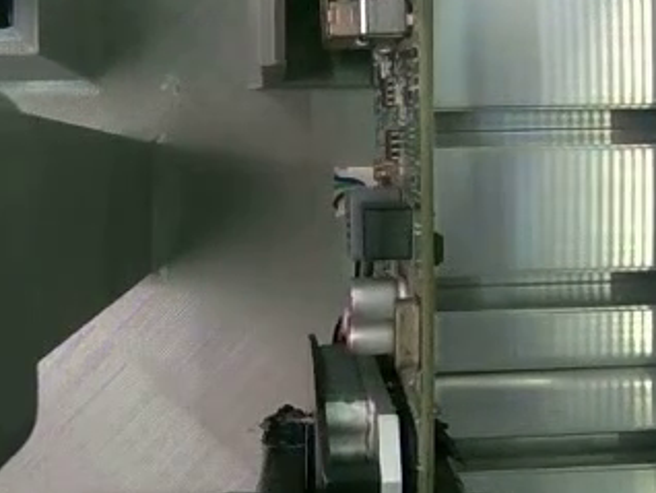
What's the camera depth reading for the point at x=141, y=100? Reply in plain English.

It's roughly 7.3 inches from the lens.

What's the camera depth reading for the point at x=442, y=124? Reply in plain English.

It's roughly 7.7 inches from the lens.

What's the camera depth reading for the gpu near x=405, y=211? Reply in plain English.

It's roughly 4.6 inches from the lens.

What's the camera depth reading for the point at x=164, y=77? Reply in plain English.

It's roughly 7.3 inches from the lens.

